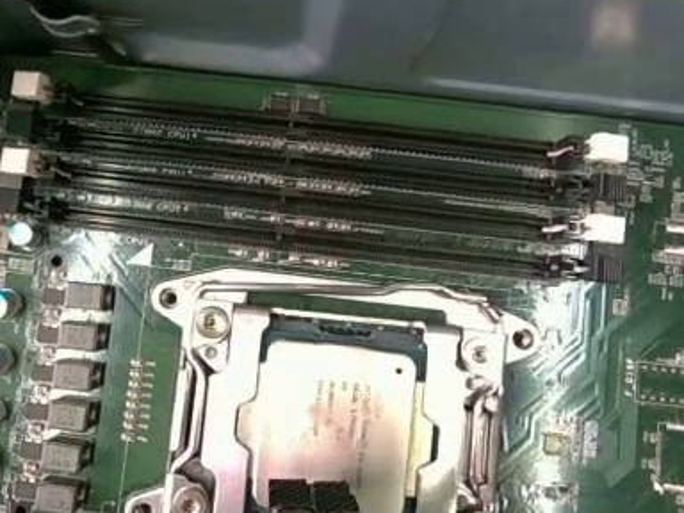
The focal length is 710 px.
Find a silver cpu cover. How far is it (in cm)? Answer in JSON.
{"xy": [376, 399], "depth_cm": 17.7}
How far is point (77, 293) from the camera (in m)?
0.183
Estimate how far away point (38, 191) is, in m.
0.184
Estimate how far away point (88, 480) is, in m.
0.184
